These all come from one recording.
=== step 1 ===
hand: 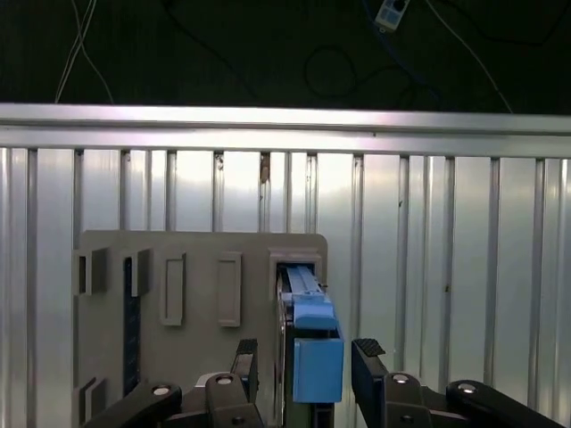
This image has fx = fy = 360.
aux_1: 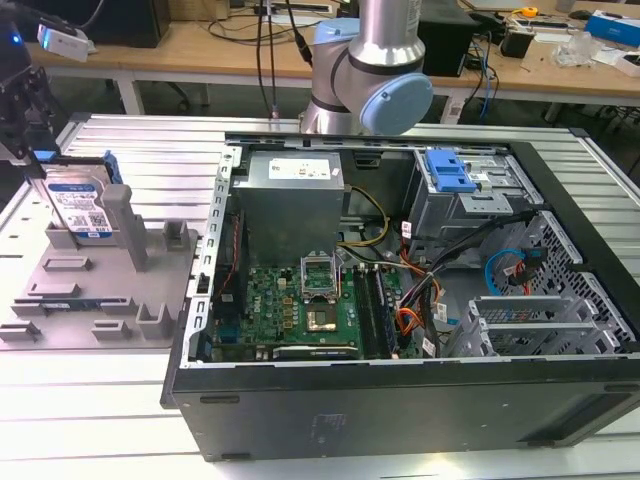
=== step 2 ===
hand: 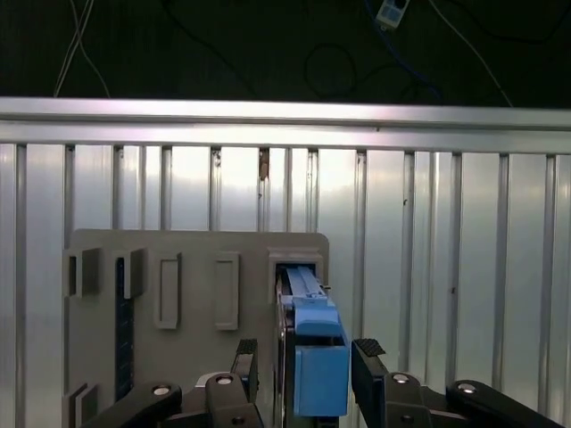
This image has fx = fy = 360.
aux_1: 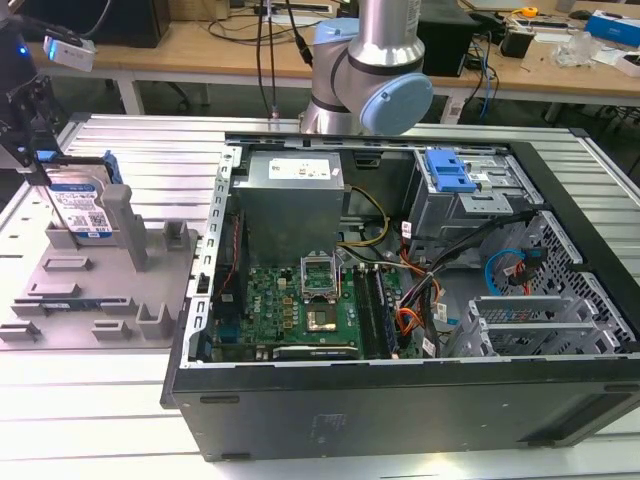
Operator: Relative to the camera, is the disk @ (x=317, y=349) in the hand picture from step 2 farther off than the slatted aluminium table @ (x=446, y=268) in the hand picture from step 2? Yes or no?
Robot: no
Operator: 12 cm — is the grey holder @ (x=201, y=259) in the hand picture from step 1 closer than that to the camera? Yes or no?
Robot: no
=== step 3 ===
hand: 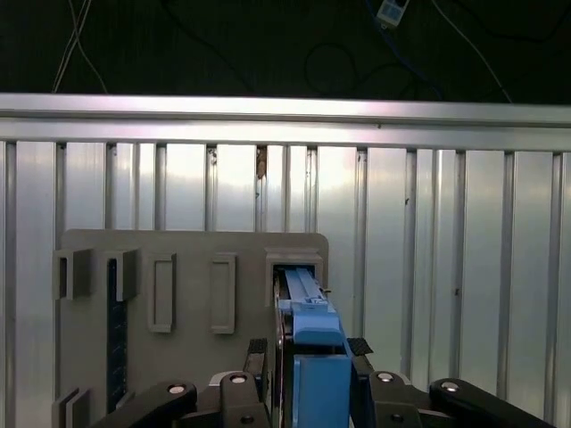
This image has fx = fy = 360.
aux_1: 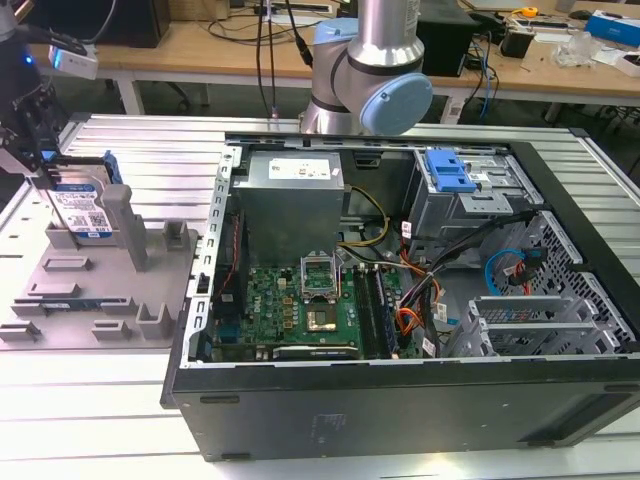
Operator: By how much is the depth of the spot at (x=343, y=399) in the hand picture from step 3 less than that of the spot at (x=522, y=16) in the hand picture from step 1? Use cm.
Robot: 100.8
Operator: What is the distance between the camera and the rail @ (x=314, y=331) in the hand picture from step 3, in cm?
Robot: 12.7
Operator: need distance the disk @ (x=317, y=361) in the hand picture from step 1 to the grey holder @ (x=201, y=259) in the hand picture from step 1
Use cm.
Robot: 17.2
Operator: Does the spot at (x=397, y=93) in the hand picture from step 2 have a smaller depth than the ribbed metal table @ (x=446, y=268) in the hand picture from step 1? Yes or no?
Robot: no
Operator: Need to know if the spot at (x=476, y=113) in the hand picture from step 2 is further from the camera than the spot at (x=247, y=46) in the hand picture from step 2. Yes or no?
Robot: no
